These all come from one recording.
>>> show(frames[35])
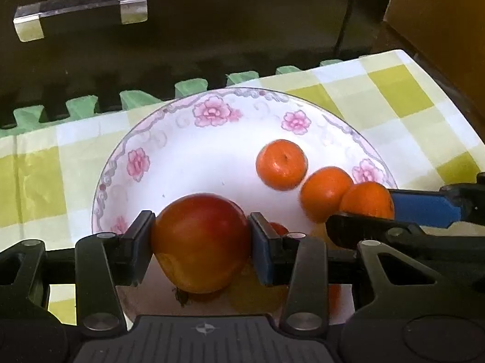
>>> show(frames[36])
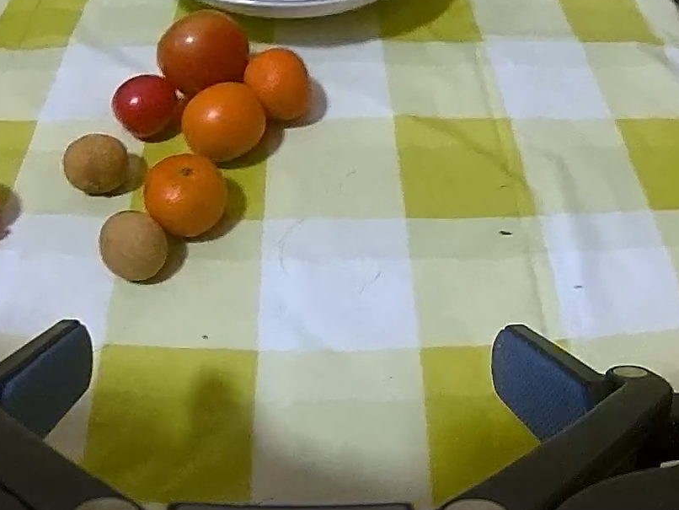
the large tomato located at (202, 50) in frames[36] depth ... 26.8 cm
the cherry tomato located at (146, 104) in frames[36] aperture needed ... 2.8 cm
